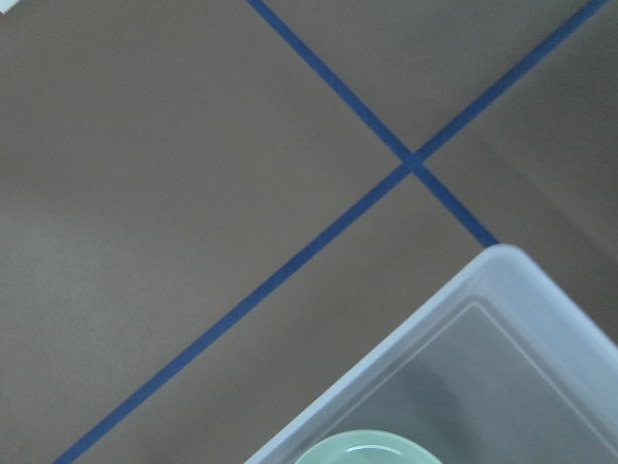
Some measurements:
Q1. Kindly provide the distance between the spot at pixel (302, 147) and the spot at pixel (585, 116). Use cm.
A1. 21.9

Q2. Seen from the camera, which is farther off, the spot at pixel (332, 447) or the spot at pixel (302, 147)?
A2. spot at pixel (302, 147)

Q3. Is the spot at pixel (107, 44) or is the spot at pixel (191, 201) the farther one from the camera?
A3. spot at pixel (107, 44)

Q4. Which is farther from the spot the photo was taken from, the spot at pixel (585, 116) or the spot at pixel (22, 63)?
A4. spot at pixel (22, 63)

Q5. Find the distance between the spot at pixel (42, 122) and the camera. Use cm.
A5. 45.2

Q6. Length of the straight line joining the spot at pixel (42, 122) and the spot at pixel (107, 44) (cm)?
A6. 10.0

